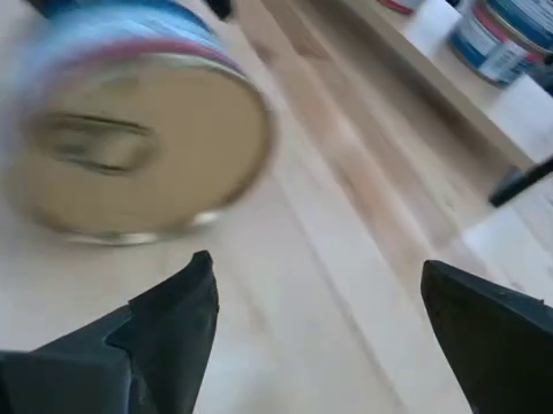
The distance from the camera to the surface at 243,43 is 0.279 m.
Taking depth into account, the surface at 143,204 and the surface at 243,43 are 0.185 m apart.
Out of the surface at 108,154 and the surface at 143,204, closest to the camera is the surface at 108,154.
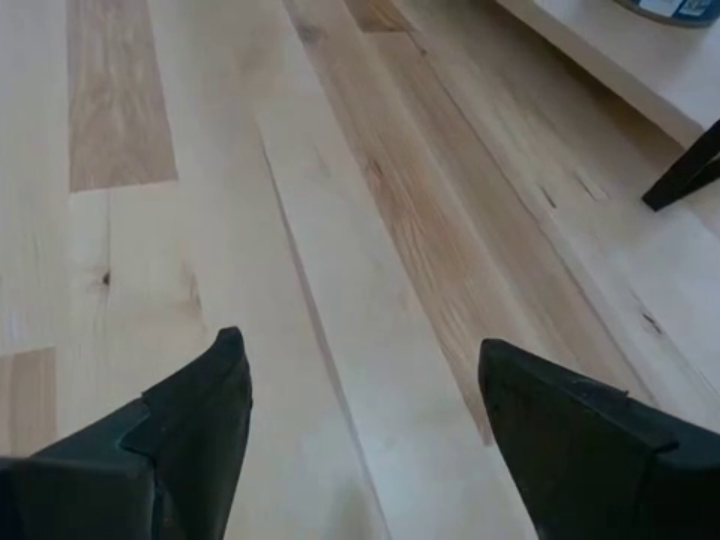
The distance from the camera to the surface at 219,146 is 0.235 m.
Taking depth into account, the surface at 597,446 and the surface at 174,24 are 0.313 m apart.
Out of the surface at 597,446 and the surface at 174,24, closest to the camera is the surface at 597,446.
